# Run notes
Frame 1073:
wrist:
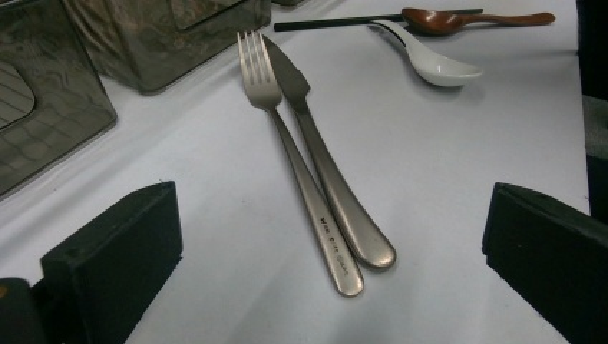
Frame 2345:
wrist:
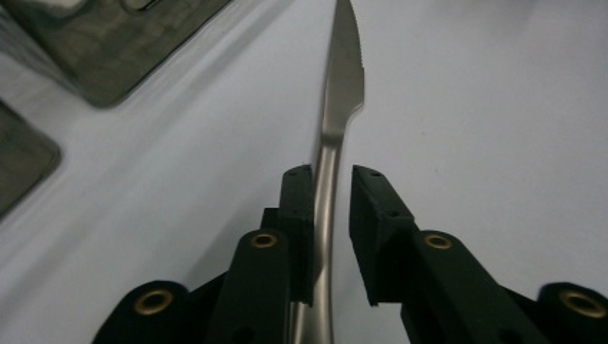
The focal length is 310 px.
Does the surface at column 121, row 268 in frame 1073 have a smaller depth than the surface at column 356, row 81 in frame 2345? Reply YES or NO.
YES

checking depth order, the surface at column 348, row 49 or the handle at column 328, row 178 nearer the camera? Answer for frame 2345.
the handle at column 328, row 178

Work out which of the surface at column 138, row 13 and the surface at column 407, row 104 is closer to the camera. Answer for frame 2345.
the surface at column 138, row 13

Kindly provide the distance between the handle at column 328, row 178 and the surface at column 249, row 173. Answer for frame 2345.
3.6 centimeters

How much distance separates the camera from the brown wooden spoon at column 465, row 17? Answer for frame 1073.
29.7 centimeters

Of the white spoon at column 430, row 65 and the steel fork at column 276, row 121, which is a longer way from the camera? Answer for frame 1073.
the white spoon

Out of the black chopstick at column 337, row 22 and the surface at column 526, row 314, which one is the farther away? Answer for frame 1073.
the black chopstick at column 337, row 22

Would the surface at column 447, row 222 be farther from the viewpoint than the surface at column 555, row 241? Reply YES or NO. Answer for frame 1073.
YES

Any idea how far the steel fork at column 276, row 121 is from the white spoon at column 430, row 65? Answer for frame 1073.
13.4 centimeters

